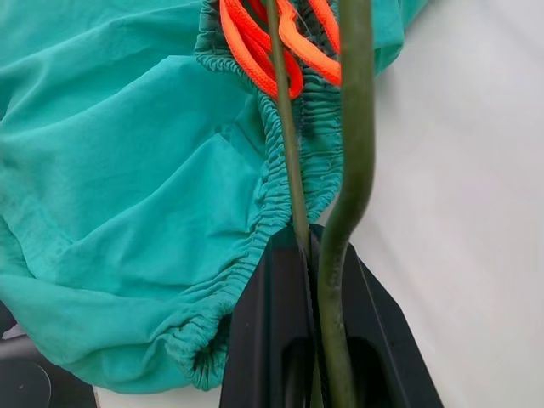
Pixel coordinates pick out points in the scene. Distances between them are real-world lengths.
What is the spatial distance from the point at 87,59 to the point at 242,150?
0.093m

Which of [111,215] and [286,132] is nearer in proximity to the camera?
[286,132]

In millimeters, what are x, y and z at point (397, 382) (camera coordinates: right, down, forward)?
(21, 29, 54)

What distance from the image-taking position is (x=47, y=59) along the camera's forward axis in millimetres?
161

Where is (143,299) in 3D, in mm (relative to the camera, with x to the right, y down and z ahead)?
(-45, 34, 120)

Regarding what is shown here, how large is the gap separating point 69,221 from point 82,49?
8.8 cm

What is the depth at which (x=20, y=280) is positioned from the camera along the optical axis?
0.129 m

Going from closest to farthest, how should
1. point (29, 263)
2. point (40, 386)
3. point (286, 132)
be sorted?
point (286, 132)
point (29, 263)
point (40, 386)

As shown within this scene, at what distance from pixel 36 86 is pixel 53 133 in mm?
35

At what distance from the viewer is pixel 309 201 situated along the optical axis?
0.339 feet

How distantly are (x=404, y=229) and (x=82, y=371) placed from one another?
0.478 ft

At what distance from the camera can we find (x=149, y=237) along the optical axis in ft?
0.423

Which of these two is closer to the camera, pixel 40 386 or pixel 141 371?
pixel 141 371

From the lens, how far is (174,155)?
0.147m

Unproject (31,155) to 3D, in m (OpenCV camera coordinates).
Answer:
(-0.103, -0.021, 0.144)

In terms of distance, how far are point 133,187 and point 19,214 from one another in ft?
0.169

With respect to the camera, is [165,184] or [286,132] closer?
[286,132]

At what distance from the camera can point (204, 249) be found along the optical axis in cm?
12.7

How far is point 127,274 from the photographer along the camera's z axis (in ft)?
0.407

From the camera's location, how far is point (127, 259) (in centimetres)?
12.6

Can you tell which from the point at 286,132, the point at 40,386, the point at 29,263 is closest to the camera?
the point at 286,132

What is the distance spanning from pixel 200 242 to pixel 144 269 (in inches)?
0.89

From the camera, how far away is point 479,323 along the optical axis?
15.0cm
